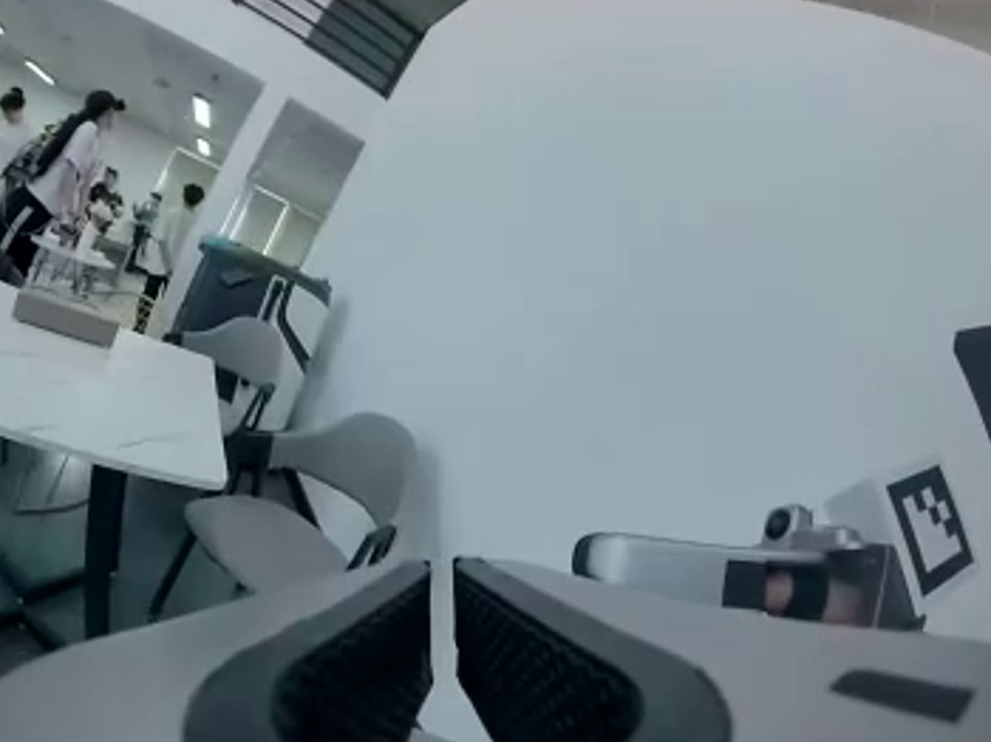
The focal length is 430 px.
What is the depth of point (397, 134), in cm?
287.0
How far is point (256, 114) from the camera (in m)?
2.973
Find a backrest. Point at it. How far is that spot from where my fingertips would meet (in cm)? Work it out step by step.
Where the fingertips would meet: at (468, 544), depth ≈ 11.0 cm
Backrest: at (361, 454), depth ≈ 123.4 cm
Ahead = object depth - fingertip depth = 123.4 - 11.0 = 112.4 cm
Right of the fingertips ≈ -23.8 cm
Down from the fingertips ≈ 26.4 cm
Straight-line distance = sqrt(ahead^2 + right^2 + down^2) = sqrt(112.4^2 + (-23.8)^2 + 26.4^2) = 117.9 cm
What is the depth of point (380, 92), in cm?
352.3
